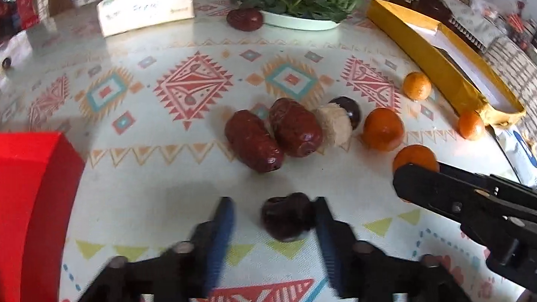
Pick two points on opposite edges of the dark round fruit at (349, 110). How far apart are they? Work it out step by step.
Physical size ≈ 2.5 cm
Edges: (338, 96), (359, 122)
Size in the image = √((359 − 338)² + (122 − 96)²) = 33 px
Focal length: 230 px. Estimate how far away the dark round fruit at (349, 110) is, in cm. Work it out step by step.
Distance = focal length × physical size ÷ size in the image = 230 × 2.5 ÷ 33 = 17.4 cm
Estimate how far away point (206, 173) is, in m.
0.143
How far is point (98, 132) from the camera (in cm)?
15.0
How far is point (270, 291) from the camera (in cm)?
10.4
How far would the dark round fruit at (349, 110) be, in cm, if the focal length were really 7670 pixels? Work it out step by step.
Distance = focal length × physical size ÷ size in the image = 7670 × 2.5 ÷ 33 = 581.1 cm
